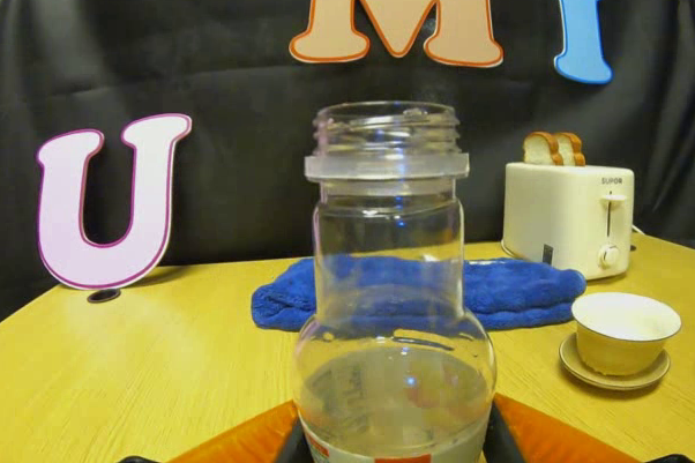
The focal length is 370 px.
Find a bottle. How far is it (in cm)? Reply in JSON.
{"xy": [395, 355], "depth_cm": 8.5}
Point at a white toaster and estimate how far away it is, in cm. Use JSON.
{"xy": [569, 201], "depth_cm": 39.8}
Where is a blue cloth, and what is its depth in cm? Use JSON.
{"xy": [518, 291], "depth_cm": 33.4}
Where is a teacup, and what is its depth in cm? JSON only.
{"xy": [626, 322], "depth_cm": 23.4}
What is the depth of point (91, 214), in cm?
44.4
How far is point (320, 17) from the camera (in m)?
0.453
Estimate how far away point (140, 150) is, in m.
0.439
